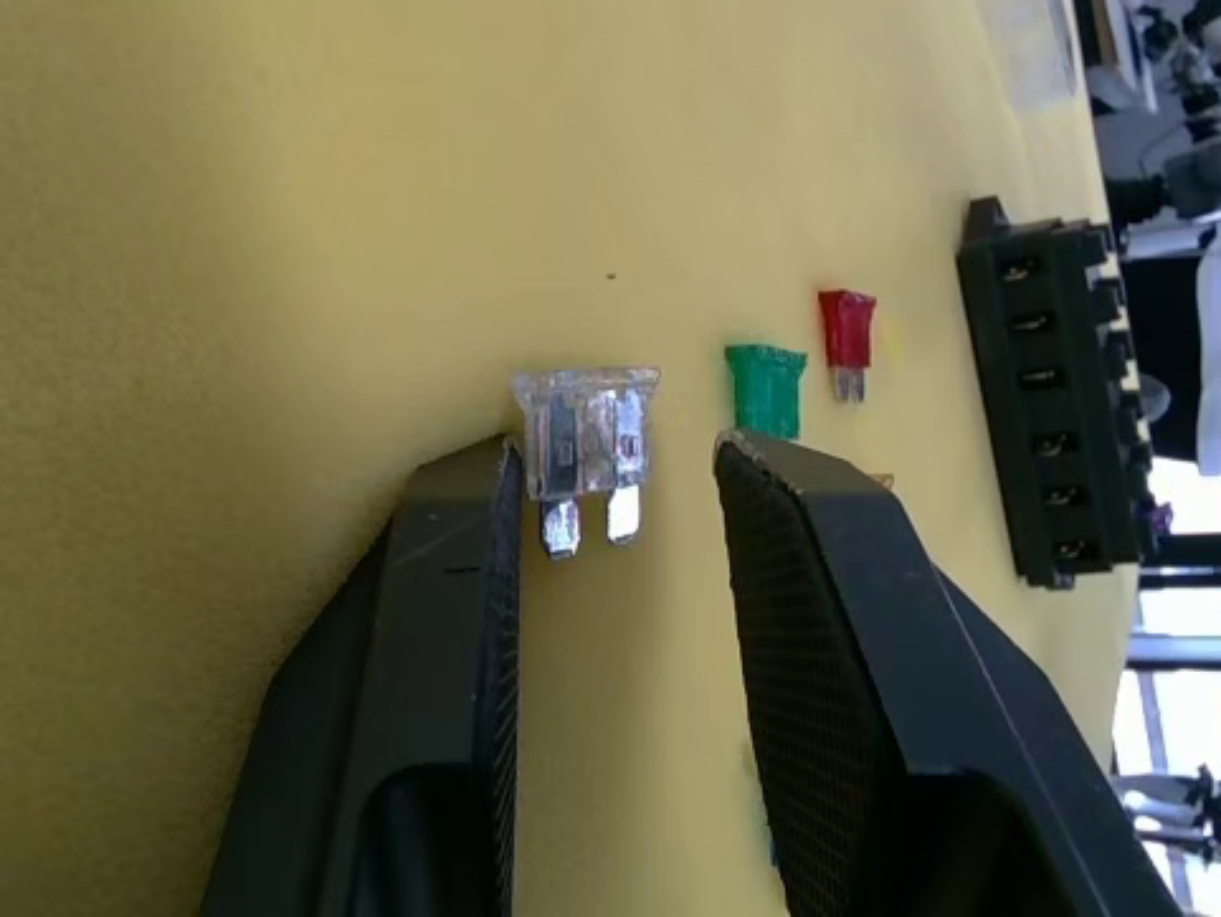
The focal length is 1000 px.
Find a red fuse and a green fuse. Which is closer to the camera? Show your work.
Red fuse: pixel (847, 312), depth: about 17.0 cm
Green fuse: pixel (768, 371), depth: about 13.9 cm
Compare the depths: 13.9 < 17.0
Closer to the camera: green fuse
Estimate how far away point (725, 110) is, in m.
0.147
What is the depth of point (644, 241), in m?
0.122
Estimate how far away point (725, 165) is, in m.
0.145
